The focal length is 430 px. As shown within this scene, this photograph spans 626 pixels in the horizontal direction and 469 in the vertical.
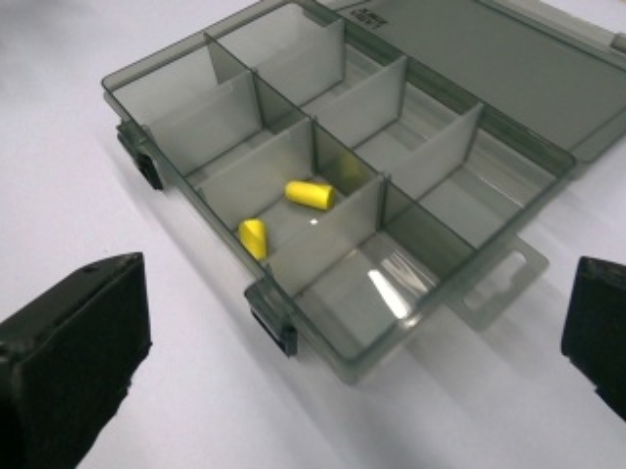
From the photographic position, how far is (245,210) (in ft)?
0.689

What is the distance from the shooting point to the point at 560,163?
18.1 centimetres

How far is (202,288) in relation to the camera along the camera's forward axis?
0.202 m

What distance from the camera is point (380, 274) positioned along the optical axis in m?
0.197

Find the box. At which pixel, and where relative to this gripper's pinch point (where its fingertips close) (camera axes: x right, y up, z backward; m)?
(155, 77), offset (-0.097, 0.095, -0.125)

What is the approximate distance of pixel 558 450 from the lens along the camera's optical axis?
0.516 ft

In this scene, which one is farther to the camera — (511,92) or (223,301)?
(511,92)

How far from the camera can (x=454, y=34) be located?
0.284 m

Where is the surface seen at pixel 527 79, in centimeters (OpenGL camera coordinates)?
(13.0, 9.4, -25.6)

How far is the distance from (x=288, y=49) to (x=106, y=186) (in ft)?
0.417

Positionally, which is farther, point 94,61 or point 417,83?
point 94,61

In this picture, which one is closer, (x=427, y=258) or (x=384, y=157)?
(x=427, y=258)

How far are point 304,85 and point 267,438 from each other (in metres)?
0.188

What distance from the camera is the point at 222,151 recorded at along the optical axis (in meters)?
0.242

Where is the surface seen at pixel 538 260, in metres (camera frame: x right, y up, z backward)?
(0.084, -0.010, -0.158)

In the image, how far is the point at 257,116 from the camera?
0.241 metres

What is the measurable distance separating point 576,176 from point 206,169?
198 mm

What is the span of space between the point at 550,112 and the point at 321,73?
0.437ft
